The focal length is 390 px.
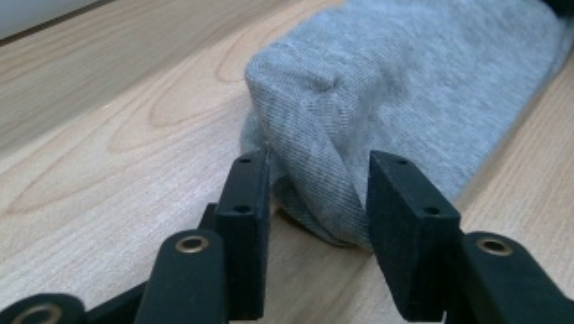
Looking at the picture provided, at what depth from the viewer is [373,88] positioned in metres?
0.109

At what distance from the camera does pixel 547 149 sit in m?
0.140

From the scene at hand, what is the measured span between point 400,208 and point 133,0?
140 mm

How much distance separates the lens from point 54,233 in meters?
0.103

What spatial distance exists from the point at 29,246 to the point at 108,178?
0.026m

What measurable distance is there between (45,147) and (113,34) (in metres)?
0.053

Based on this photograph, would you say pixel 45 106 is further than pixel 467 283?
Yes

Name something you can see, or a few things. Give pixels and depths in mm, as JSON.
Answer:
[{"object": "sock", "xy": [413, 61], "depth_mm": 130}]

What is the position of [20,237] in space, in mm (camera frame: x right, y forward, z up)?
(-70, 101, -20)

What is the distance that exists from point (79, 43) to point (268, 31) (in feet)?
0.232

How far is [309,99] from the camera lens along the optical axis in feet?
0.323

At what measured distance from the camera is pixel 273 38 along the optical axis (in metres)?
0.155

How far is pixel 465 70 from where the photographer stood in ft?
0.453

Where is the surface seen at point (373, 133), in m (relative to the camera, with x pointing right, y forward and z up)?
(0.024, 0.110, 0.008)

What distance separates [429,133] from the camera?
11.7 cm

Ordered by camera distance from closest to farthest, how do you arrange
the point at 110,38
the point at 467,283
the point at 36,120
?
the point at 467,283 < the point at 36,120 < the point at 110,38

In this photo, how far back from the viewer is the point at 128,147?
120 millimetres

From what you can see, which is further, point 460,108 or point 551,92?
point 551,92
